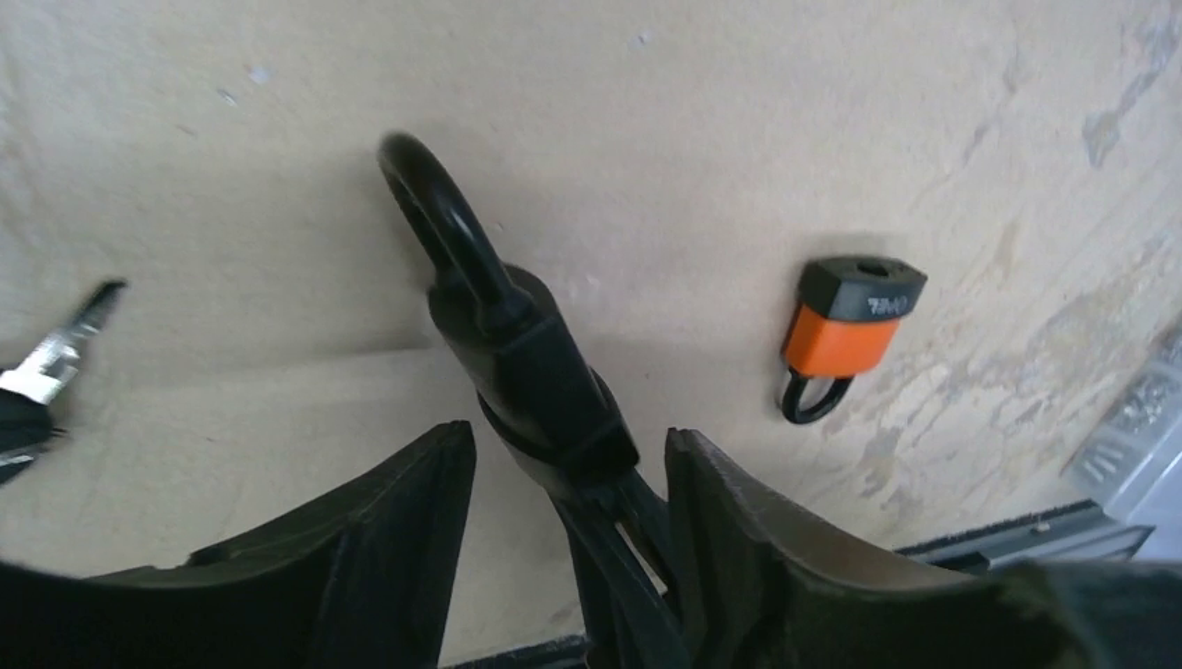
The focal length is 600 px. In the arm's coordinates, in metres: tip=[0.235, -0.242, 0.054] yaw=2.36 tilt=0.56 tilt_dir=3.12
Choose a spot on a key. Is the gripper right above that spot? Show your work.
Key: at (50, 368)
Where the gripper would land: (568, 437)
Gap right in the picture: about -0.107 m
Gap up in the picture: about 0.022 m
Picture right, in the arm's axes = (cos(yaw), sin(yaw)) = (cos(2.36), sin(2.36)) = (-0.710, 0.704)
Picture up, in the arm's axes = (-sin(yaw), cos(yaw)) = (-0.704, -0.710)
Move = gap right * picture right + gap up * picture up = -0.107 * (-0.710, 0.704) + 0.022 * (-0.704, -0.710) = (0.060, -0.091) m
Goal = tip + move = (0.235, -0.242) + (0.060, -0.091) = (0.295, -0.333) m
Length of the move = sqrt(0.060^2 + (-0.091)^2) = 0.109 m
Lined up (within 0.02 m)? 0.109 >= 0.02, so no
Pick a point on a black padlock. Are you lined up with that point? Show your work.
Black padlock: at (523, 370)
Where the gripper would land: (568, 437)
Gap right in the picture: about -0.013 m
Gap up in the picture: about 0.026 m
Picture right, in the arm's axes = (cos(yaw), sin(yaw)) = (cos(2.36), sin(2.36)) = (-0.710, 0.704)
Picture up, in the arm's axes = (-sin(yaw), cos(yaw)) = (-0.704, -0.710)
Move = gap right * picture right + gap up * picture up = -0.013 * (-0.710, 0.704) + 0.026 * (-0.704, -0.710) = (-0.009, -0.028) m
Goal = tip + move = (0.235, -0.242) + (-0.009, -0.028) = (0.226, -0.270) m
Length of the move = sqrt((-0.009)^2 + (-0.028)^2) = 0.029 m
Lined up (within 0.02 m)? 0.029 >= 0.02, so no
